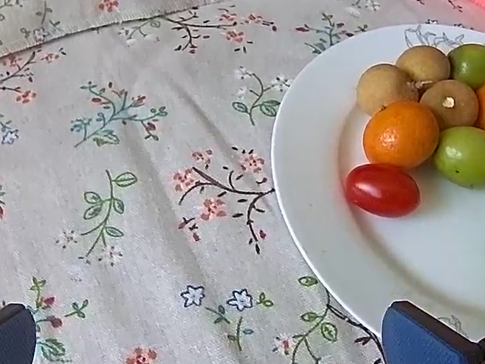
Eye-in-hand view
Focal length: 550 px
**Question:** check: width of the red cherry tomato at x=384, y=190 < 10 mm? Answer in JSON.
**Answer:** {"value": false}

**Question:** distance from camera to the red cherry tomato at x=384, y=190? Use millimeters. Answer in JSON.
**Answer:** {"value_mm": 215}

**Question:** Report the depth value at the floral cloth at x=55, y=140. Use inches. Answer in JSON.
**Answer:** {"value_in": 10}

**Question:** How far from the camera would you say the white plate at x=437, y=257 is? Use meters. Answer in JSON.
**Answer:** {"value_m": 0.21}

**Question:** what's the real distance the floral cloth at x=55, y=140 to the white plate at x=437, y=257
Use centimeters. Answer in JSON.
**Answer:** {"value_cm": 18}

